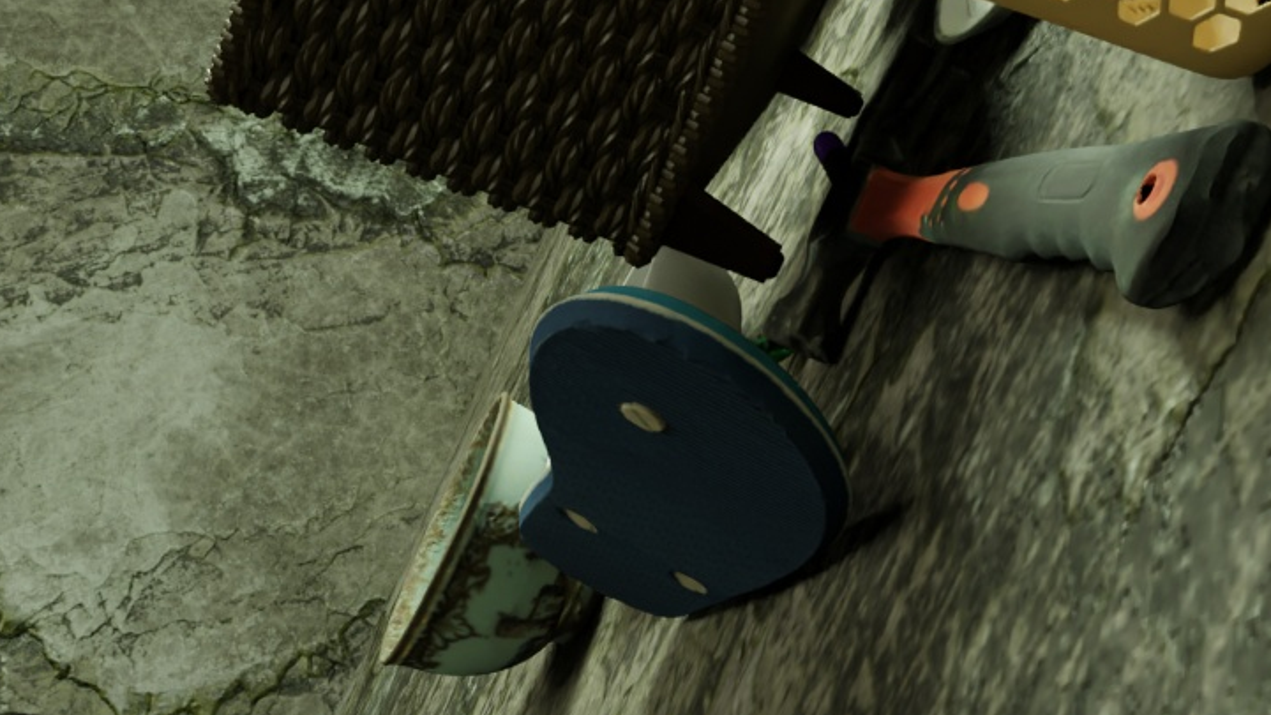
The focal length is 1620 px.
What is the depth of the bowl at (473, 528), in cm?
90.9
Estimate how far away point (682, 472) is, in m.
0.56
